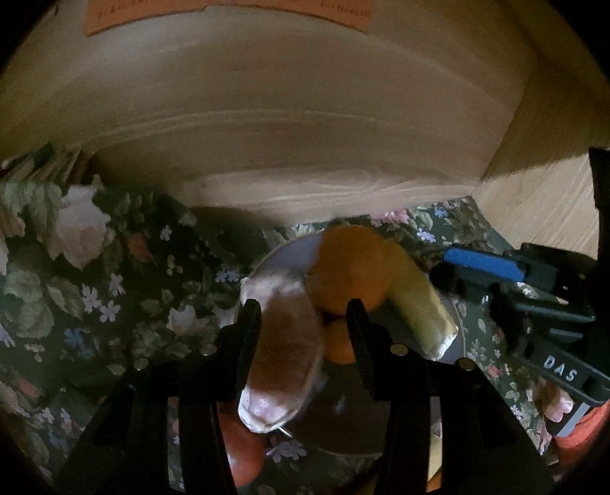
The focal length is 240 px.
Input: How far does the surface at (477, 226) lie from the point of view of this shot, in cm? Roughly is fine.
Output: 30 cm or so.
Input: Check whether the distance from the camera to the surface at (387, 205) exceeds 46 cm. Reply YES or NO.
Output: NO
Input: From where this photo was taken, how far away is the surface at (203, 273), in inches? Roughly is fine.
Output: About 7 in from the camera.
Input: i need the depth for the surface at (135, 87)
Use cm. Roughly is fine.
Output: 10 cm, roughly.
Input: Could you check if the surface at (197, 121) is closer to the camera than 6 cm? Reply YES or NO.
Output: NO
